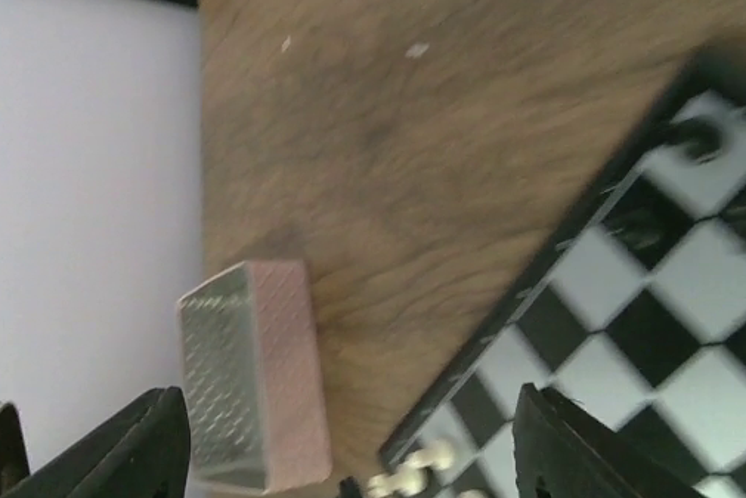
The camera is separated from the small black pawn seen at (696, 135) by 208 mm.
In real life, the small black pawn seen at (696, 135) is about 20 mm long.
